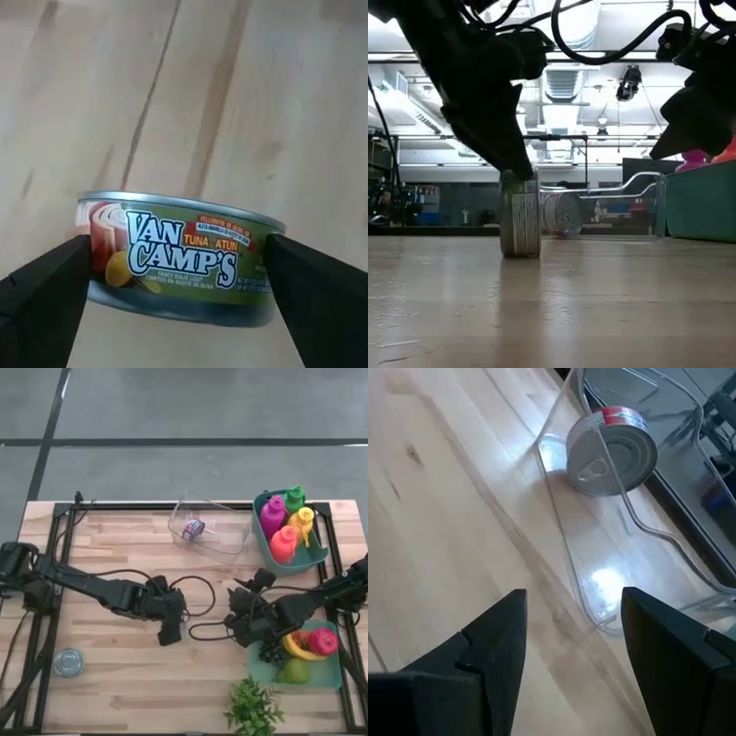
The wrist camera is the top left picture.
Operator: Estimate how far from the lens the tuna can at (178, 258) is. Roughly is fine. Write numbers in words.
Robot: nine centimetres
